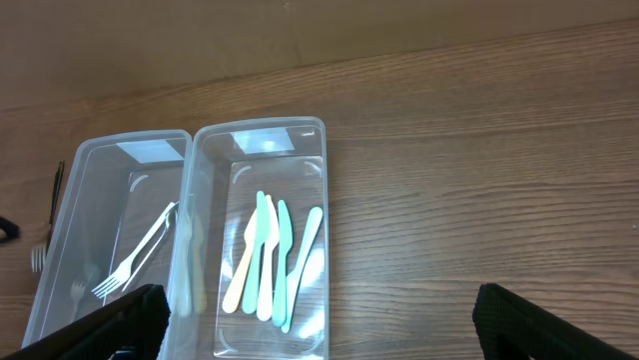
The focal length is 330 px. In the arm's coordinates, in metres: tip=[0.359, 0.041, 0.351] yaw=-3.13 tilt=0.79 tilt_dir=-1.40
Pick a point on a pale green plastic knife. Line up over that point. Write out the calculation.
Pale green plastic knife: pixel (250, 300)
Going straight down, the gripper lands at: (360, 298)
Gap right in the picture ≈ -0.152 m
Gap up in the picture ≈ -0.004 m
Picture right, in the arm's axes = (cos(yaw), sin(yaw)) = (cos(-3.13), sin(-3.13)) = (-1.000, -0.012)
Picture up, in the arm's axes = (-sin(yaw), cos(yaw)) = (0.012, -1.000)
Move = gap right × picture right + gap up × picture up = -0.152 × (-1.000, -0.012) + (-0.004) × (0.012, -1.000) = (0.152, 0.006) m
Goal = tip + move = (0.359, 0.041) + (0.152, 0.006) = (0.511, 0.047) m
Distance to move = √(0.152² + 0.006²) = 0.152 m
Lined up to begin with (within 0.02 m)? 0.152 ≥ 0.02, so no
